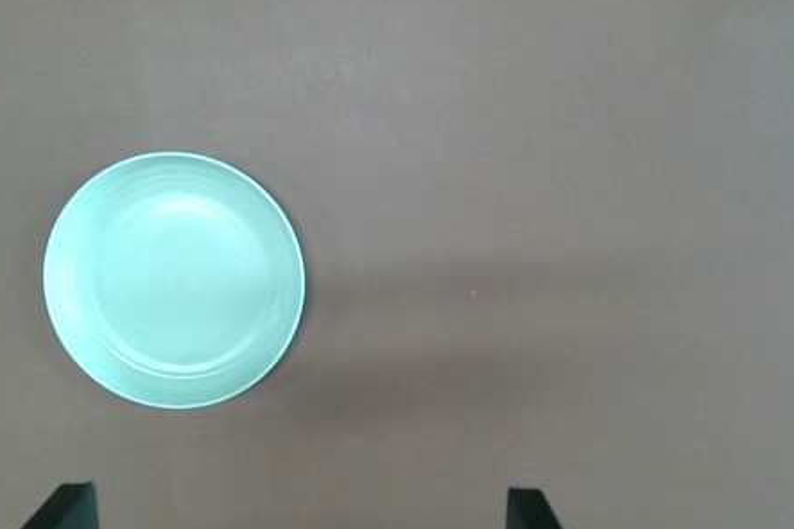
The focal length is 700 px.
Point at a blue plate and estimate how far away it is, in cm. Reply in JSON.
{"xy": [172, 264], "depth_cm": 54.5}
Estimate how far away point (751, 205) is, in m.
0.542
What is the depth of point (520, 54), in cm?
52.8
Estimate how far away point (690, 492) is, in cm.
56.7
